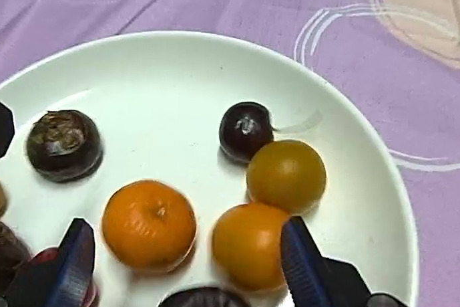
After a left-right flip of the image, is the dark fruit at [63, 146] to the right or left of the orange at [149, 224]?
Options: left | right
right
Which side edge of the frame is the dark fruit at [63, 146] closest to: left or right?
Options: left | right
left
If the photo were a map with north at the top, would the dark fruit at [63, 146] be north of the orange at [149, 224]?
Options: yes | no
yes
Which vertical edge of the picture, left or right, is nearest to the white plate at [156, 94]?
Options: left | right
left
